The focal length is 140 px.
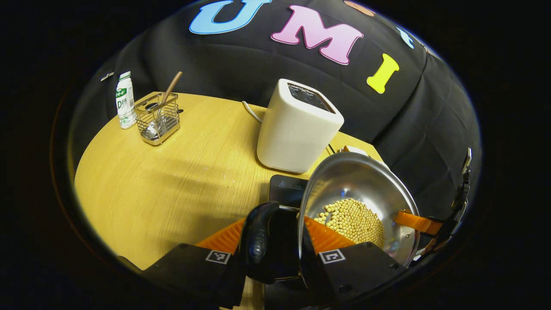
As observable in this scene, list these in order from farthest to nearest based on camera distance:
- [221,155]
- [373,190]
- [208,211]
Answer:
[221,155], [373,190], [208,211]

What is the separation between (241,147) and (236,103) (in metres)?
0.274

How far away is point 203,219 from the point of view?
17.3 centimetres

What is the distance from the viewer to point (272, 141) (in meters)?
0.239

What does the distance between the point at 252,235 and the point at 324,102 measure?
0.295m

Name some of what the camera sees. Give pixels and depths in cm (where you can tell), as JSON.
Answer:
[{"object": "black induction cooktop", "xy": [287, 190], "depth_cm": 19.6}, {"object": "bottle", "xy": [125, 101]}, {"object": "black side handle", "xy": [257, 241], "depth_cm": 8.4}, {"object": "white toaster", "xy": [297, 129], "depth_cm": 21.4}, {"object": "steel pot", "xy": [361, 185], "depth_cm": 22.5}, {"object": "wire basket", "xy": [158, 118]}]

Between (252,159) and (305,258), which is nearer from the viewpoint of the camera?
(305,258)

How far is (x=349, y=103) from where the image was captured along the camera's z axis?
23.56 inches

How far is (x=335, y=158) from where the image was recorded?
0.183m

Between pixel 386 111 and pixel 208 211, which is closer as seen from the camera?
pixel 208 211

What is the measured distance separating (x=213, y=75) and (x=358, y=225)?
72.6 centimetres

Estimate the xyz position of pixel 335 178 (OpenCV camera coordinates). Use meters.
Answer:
(0.090, 0.035, 0.206)

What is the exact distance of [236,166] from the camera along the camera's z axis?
0.275m

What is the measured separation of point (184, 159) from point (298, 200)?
0.234 metres

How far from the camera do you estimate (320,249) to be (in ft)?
0.237

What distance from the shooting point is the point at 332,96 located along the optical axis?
57.5 cm

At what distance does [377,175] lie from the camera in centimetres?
21.4

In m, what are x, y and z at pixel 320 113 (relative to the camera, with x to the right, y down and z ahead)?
(0.063, -0.077, 0.196)
